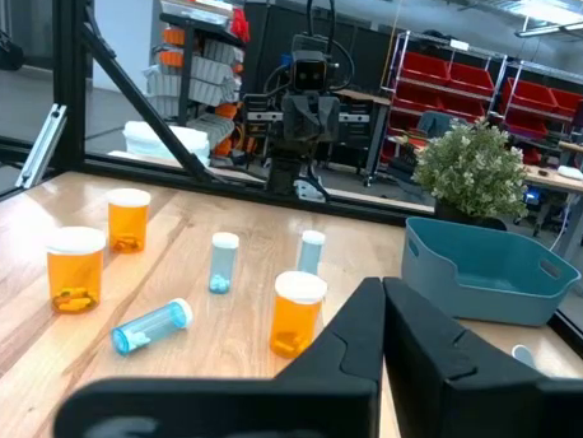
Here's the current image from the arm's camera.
I'm curious how wide the white cap at pixel (299, 285) is. around 1.8 inches
what is distance between the white cap at pixel (299, 285) and the dark teal bin at pixel (488, 275) around 14.2 inches
How far away from the viewer does the dark teal bin sit? around 24.0 inches
distance from camera to the white cap at pixel (299, 285)? around 14.0 inches
